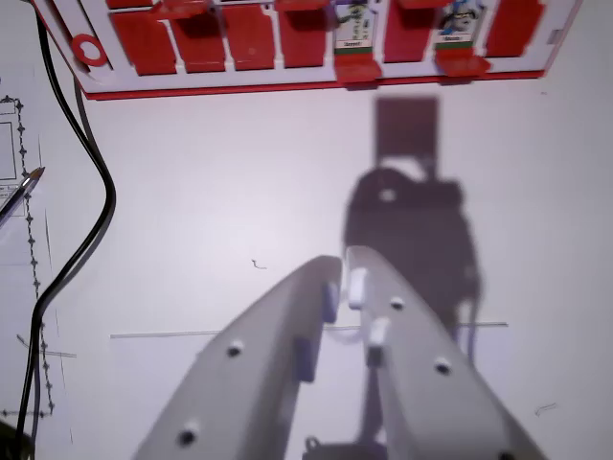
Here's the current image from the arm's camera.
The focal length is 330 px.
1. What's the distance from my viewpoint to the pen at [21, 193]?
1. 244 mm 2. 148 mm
1.
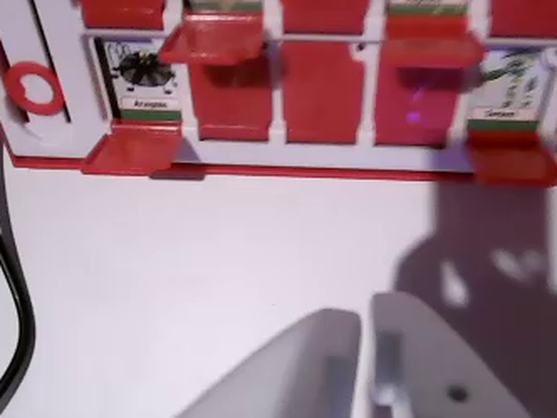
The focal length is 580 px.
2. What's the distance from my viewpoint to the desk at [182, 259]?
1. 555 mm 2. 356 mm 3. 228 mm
3.
